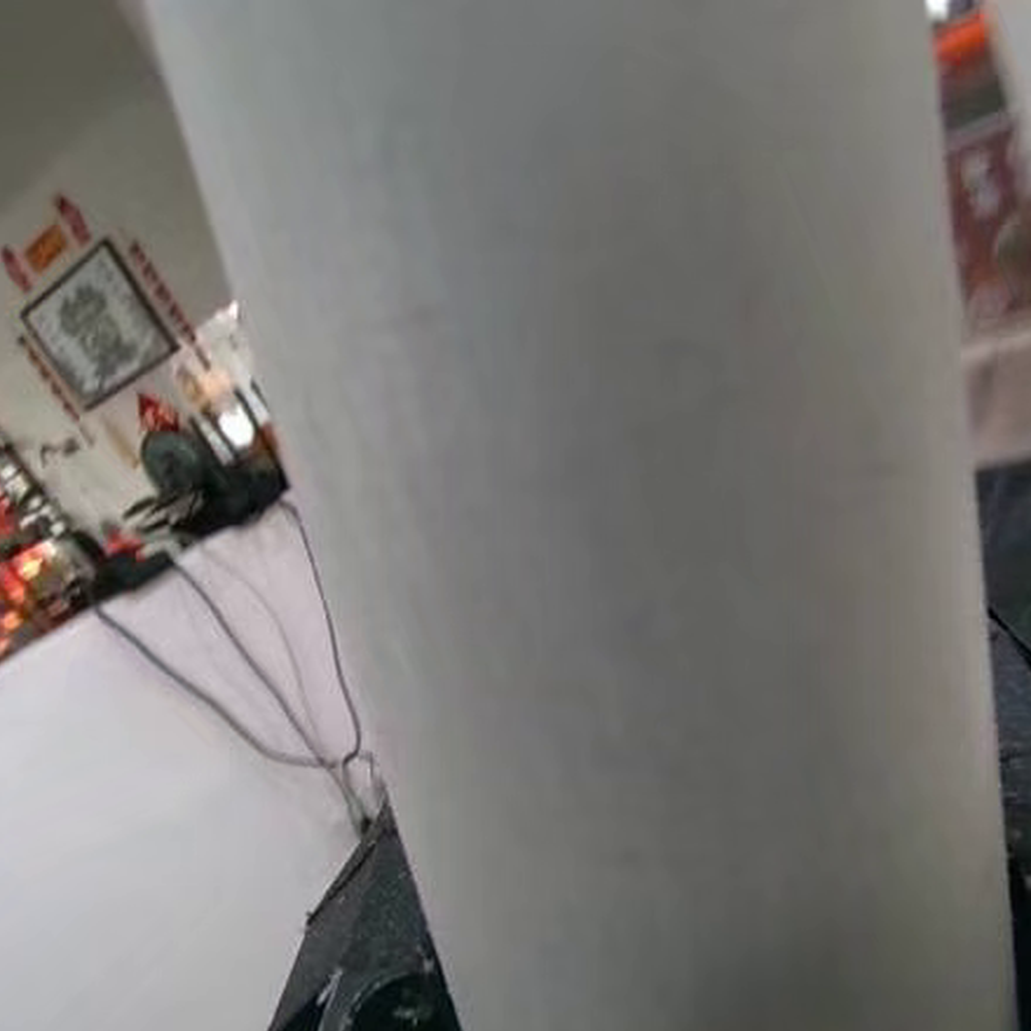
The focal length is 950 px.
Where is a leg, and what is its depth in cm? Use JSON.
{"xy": [647, 540], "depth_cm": 5.2}
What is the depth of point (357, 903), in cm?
6.8
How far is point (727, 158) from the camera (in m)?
0.047
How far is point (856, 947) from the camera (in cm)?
5.5
